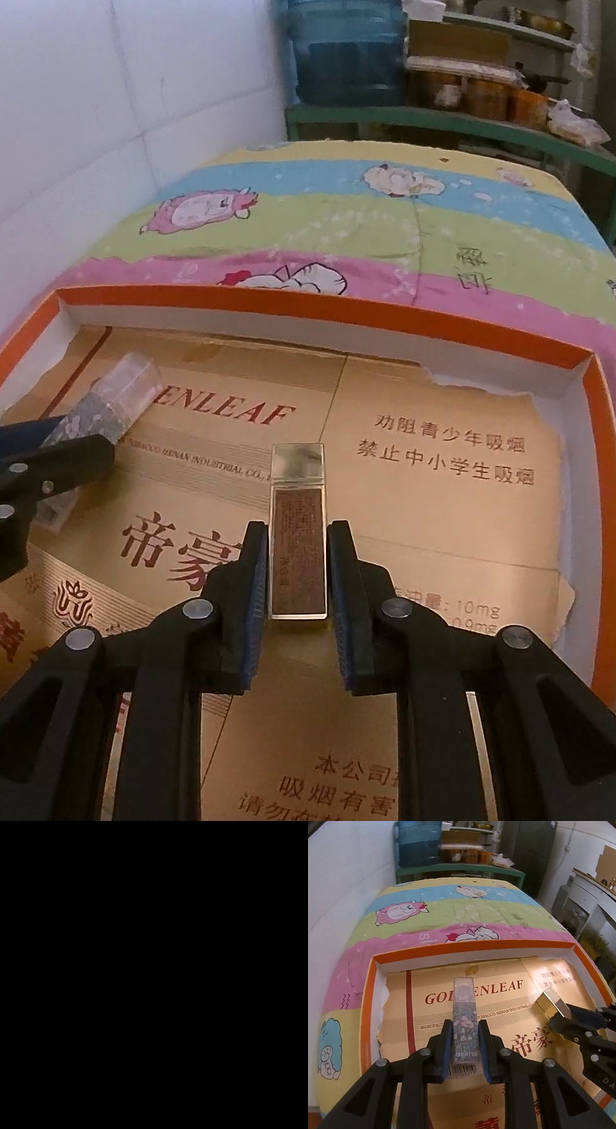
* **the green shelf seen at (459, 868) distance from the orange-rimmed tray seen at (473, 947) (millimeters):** 787
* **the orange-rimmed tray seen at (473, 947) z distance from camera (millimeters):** 163
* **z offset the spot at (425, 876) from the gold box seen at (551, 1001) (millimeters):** 1032
